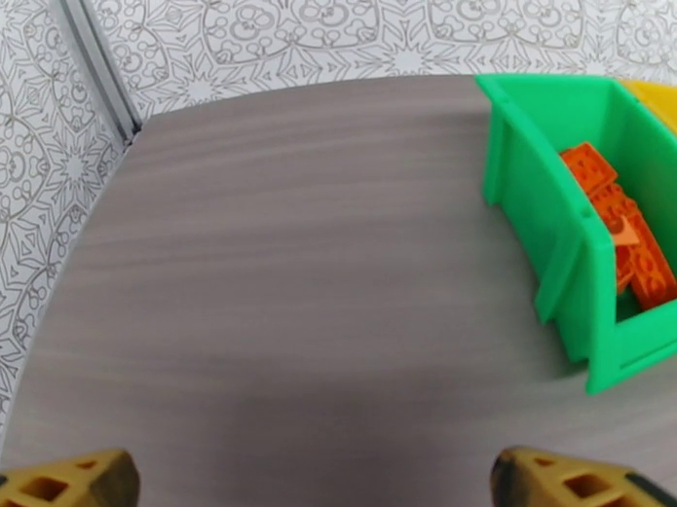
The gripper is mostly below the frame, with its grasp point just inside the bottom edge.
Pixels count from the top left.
Question: how much sideways and how much vertical for the gripper to target the green bin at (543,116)
a: left by 156 millimeters, up by 83 millimeters
b: right by 156 millimeters, down by 83 millimeters
c: right by 156 millimeters, up by 83 millimeters
d: left by 156 millimeters, down by 83 millimeters
Answer: c: right by 156 millimeters, up by 83 millimeters

Question: Forward gap along the tool axis between gripper tips and the green bin?
a: 365 millimeters
b: 93 millimeters
c: 726 millimeters
d: 184 millimeters
Answer: d: 184 millimeters

